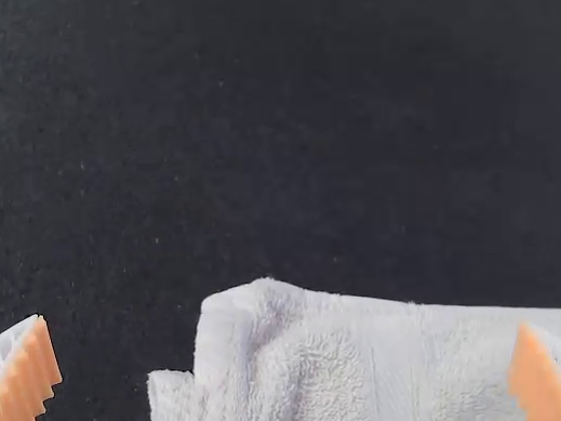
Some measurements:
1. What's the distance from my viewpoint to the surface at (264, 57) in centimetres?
29.0 cm.
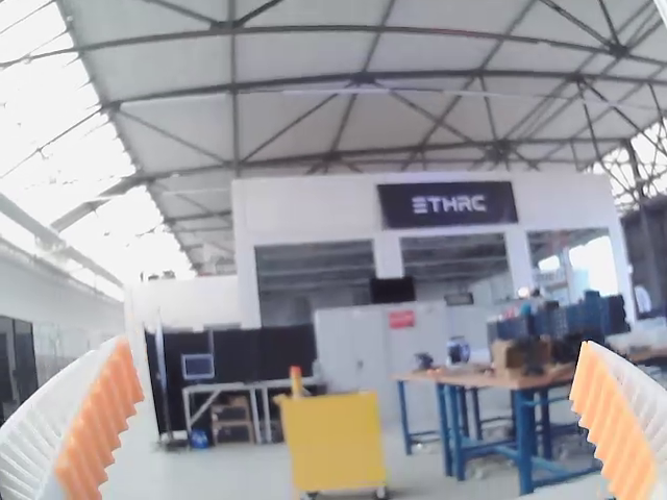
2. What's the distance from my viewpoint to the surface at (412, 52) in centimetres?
502.2 cm.
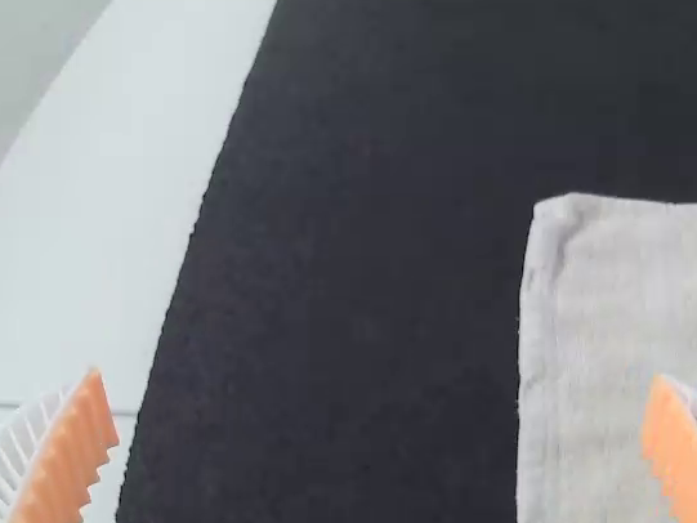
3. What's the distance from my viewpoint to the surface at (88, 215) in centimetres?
50.4 cm.
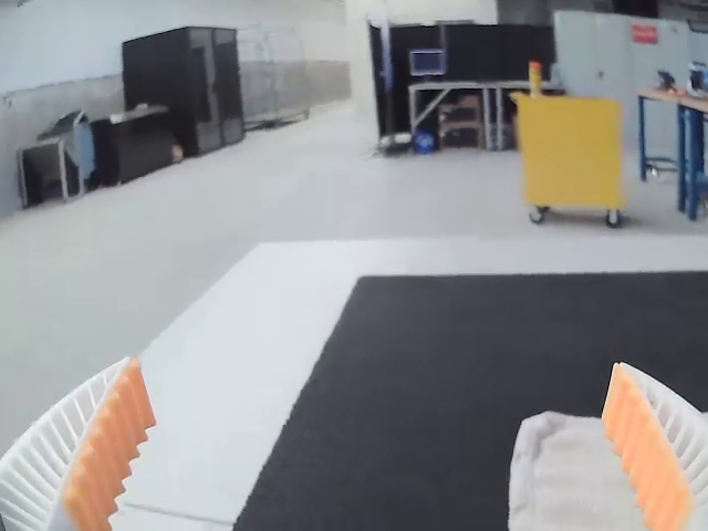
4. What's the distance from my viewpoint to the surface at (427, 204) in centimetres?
418.2 cm.
